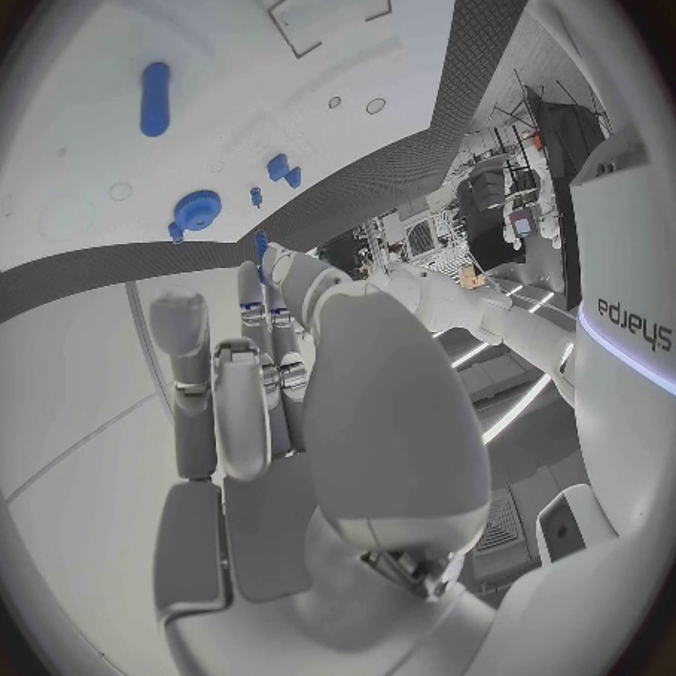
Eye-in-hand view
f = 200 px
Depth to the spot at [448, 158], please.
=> 33.7 cm
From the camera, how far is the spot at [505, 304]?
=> 40.1 cm
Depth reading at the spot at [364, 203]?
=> 46.7 cm
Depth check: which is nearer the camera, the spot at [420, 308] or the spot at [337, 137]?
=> the spot at [337, 137]
